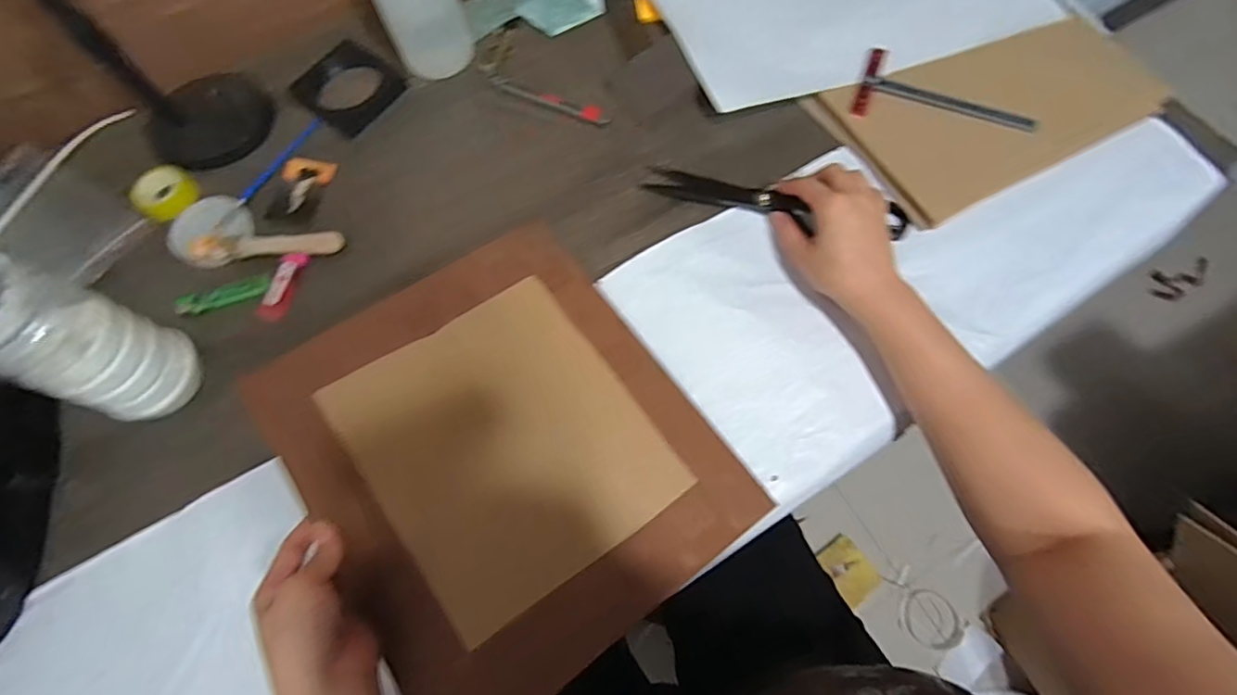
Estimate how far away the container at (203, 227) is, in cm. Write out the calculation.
Edges: (180, 260), (239, 201)
Physical span across the line of sight ≈ 8.2 cm
Span in pixels = sqrt((239 - 180)^2 + (260 - 201)^2) = 83 px
Focal length ≈ 580 px
Distance = focal length * physical span / span in pixels = 580 * 8.2 / 83 = 57.3 cm
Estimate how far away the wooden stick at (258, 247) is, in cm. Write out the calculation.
Edges: (189, 249), (346, 241)
Physical span across the line of sight ≈ 15.1 cm
Span in pixels = sqrt((346 - 189)^2 + (249 - 241)^2) = 157 px
Distance = focal length * physical span / span in pixels = 580 * 15.1 / 157 = 55.8 cm
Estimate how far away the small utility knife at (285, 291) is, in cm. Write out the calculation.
Edges: (299, 253), (267, 321)
Physical span across the line of sight ≈ 7.1 cm
Span in pixels = sqrt((299 - 267)^2 + (321 - 253)^2) = 75 px
Distance = focal length * physical span / span in pixels = 580 * 7.1 / 75 = 54.9 cm
